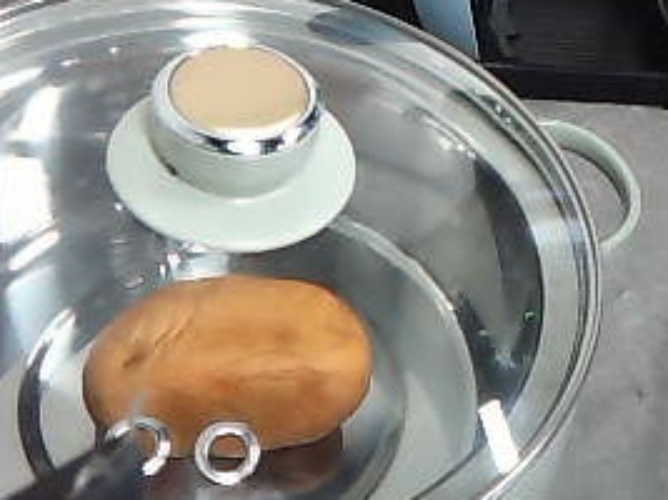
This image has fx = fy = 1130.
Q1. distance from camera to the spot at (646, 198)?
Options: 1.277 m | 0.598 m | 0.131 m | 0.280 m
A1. 0.598 m

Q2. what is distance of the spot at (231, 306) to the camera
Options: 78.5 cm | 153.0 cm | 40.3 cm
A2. 40.3 cm

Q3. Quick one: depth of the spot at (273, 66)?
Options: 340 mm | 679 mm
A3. 340 mm

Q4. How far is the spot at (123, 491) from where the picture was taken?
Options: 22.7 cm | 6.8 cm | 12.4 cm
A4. 12.4 cm

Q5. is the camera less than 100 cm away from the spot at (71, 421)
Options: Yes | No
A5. Yes

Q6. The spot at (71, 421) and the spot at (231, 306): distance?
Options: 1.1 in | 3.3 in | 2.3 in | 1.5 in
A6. 3.3 in

